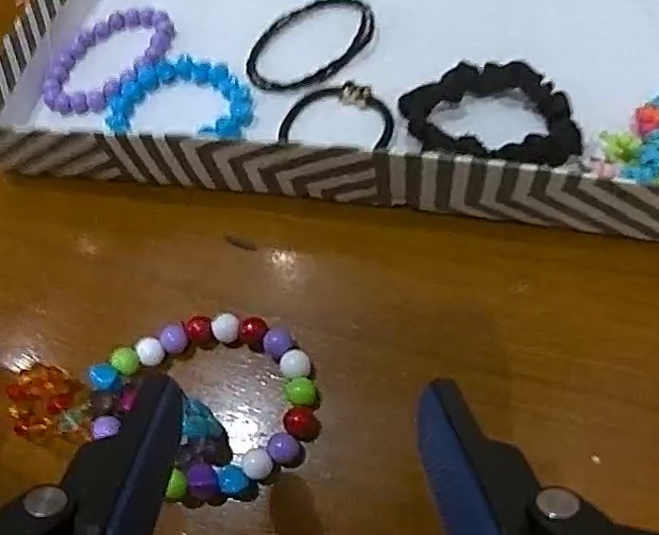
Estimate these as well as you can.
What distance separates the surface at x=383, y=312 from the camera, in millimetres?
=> ~192mm
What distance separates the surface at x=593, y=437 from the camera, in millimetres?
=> ~164mm
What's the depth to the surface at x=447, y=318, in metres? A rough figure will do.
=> ~0.19m
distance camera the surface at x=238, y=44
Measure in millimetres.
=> ~256mm
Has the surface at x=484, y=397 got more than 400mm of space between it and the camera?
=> No
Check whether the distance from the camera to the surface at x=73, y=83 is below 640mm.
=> Yes
